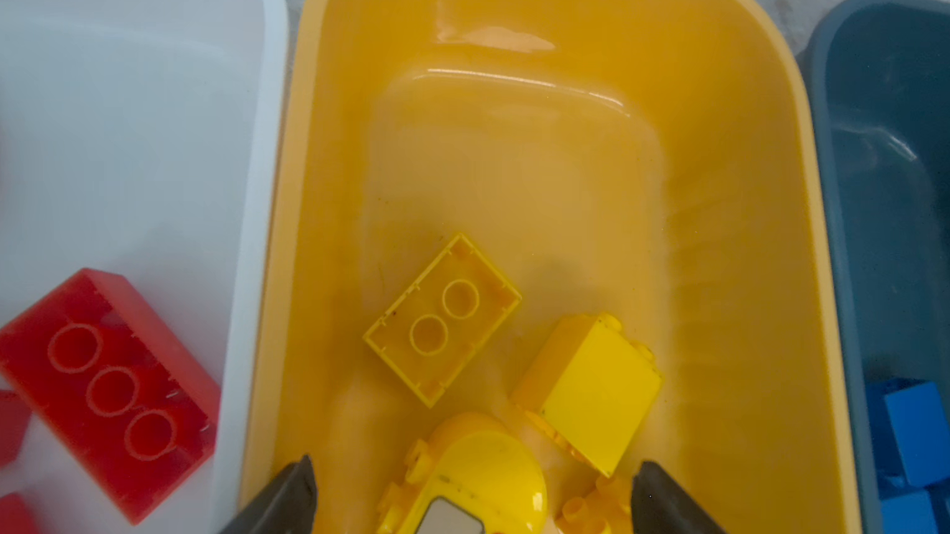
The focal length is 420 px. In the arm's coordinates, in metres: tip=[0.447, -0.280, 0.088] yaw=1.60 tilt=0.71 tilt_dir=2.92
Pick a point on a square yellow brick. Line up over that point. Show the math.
Square yellow brick: at (588, 389)
Spot straight below the gripper: (444, 448)
Offset right in the image ≈ 0.049 m
Offset up in the image ≈ 0.015 m
Image right, in the arm's axes = (cos(yaw), sin(yaw)) = (cos(1.60), sin(1.60)) = (-0.029, 1.000)
Image up, in the arm's axes = (-sin(yaw), cos(yaw)) = (-1.000, -0.029)
Move = offset right × image right + offset up × image up = 0.049 × (-0.029, 1.000) + 0.015 × (-1.000, -0.029) = (-0.016, 0.049) m
New position = tip + move = (0.447, -0.280) + (-0.016, 0.049) = (0.431, -0.231) m
Length of the move = √((-0.016)² + 0.049²) = 0.052 m
Lined up before the move (within 0.02 m)? 0.052 ≥ 0.02, so no
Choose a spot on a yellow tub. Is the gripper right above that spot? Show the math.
Yellow tub: at (546, 89)
Spot straight below the gripper: (444, 448)
Offset right in the image ≈ 0.050 m
Offset up in the image ≈ 0.136 m
Image right, in the arm's axes = (cos(yaw), sin(yaw)) = (cos(1.60), sin(1.60)) = (-0.029, 1.000)
Image up, in the arm's axes = (-sin(yaw), cos(yaw)) = (-1.000, -0.029)
Move = offset right × image right + offset up × image up = 0.050 × (-0.029, 1.000) + 0.136 × (-1.000, -0.029) = (-0.137, 0.046) m
New position = tip + move = (0.447, -0.280) + (-0.137, 0.046) = (0.310, -0.234) m
Length of the move = √((-0.137)² + 0.046²) = 0.145 m
Lined up (within 0.02 m)? 0.145 ≥ 0.02, so no
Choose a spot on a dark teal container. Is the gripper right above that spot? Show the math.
Dark teal container: at (944, 91)
Spot straight below the gripper: (444, 448)
Offset right in the image ≈ 0.241 m
Offset up in the image ≈ 0.139 m
Image right, in the arm's axes = (cos(yaw), sin(yaw)) = (cos(1.60), sin(1.60)) = (-0.029, 1.000)
Image up, in the arm's axes = (-sin(yaw), cos(yaw)) = (-1.000, -0.029)
Move = offset right × image right + offset up × image up = 0.241 × (-0.029, 1.000) + 0.139 × (-1.000, -0.029) = (-0.146, 0.237) m
New position = tip + move = (0.447, -0.280) + (-0.146, 0.237) = (0.301, -0.043) m
Length of the move = √((-0.146)² + 0.237²) = 0.278 m
Lined up (within 0.02 m)? 0.278 ≥ 0.02, so no
